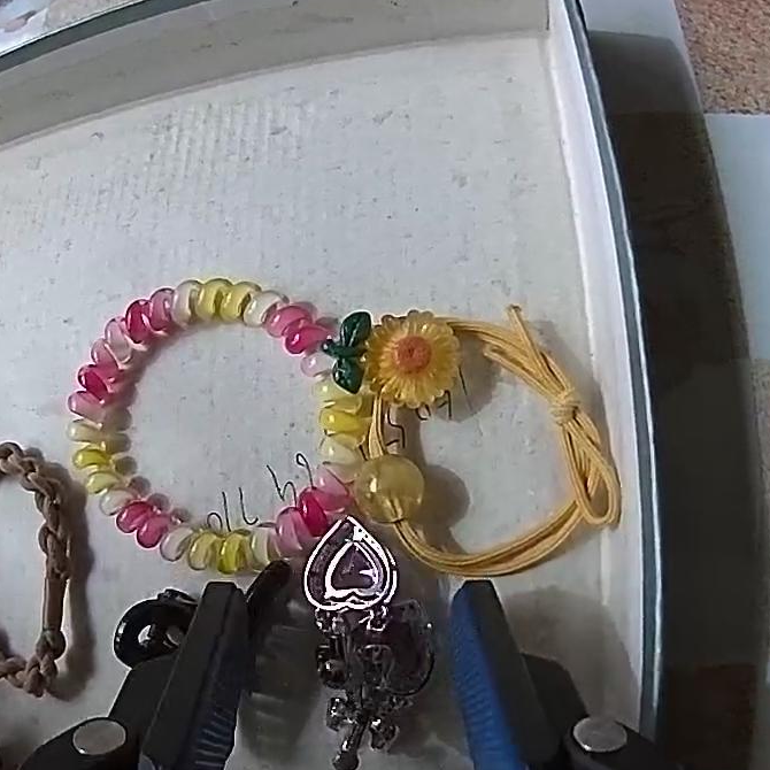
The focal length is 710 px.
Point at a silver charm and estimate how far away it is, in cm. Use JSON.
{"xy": [378, 639], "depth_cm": 12.9}
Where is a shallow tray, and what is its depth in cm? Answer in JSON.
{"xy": [378, 126], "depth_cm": 16.0}
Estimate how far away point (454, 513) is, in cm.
13.8
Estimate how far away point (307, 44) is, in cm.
16.3
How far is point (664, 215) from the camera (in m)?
0.140
